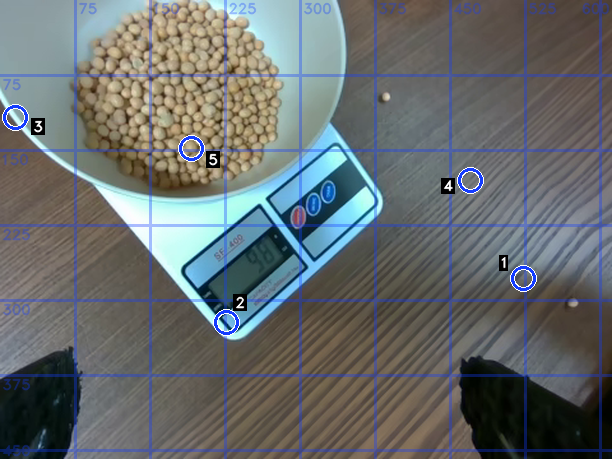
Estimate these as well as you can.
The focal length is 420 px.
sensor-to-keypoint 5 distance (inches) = 9
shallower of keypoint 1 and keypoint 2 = keypoint 2
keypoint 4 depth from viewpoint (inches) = 14
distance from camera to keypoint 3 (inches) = 6
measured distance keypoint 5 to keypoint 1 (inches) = 11
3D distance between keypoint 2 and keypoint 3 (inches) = 6
